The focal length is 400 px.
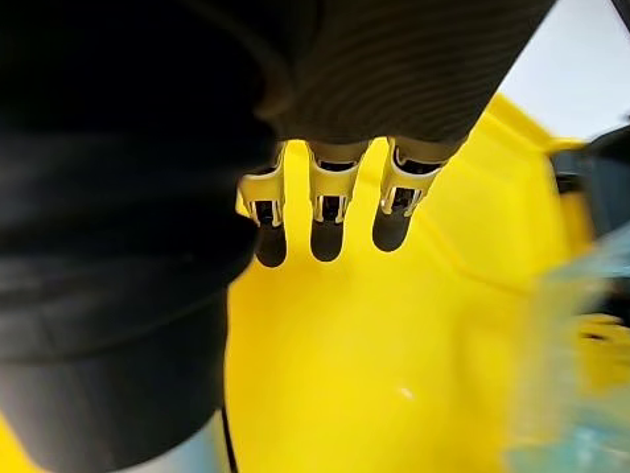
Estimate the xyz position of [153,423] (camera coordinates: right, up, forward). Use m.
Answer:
(-0.025, -0.029, 0.058)

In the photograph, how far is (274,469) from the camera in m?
0.178

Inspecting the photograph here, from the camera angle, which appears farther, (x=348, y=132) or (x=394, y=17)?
(x=348, y=132)

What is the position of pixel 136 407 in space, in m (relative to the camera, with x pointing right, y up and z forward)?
(-0.026, -0.025, 0.056)

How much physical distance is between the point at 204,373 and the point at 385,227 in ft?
0.378

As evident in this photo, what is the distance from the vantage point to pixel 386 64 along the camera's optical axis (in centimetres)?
6.6

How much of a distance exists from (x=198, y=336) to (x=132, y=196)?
2.4 centimetres

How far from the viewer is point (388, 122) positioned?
8.1 cm

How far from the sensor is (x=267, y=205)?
15.1 cm

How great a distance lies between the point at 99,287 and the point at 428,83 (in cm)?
6.2

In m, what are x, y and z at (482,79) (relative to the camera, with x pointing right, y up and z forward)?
(0.030, 0.028, 0.076)

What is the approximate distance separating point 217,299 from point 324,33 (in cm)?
4.1

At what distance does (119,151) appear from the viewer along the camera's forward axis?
45mm

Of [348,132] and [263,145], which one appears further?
[348,132]

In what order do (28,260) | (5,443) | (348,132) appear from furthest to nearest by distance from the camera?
(5,443), (348,132), (28,260)

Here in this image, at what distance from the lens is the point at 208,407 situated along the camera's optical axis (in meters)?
0.066

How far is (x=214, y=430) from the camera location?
0.069m

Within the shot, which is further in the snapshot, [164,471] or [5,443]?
[5,443]

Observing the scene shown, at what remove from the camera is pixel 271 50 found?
52 mm

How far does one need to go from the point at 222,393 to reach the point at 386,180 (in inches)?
3.91

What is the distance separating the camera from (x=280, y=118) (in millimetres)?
72

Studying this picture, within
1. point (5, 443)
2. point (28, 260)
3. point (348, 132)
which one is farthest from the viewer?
point (5, 443)

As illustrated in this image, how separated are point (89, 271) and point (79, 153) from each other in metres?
0.015
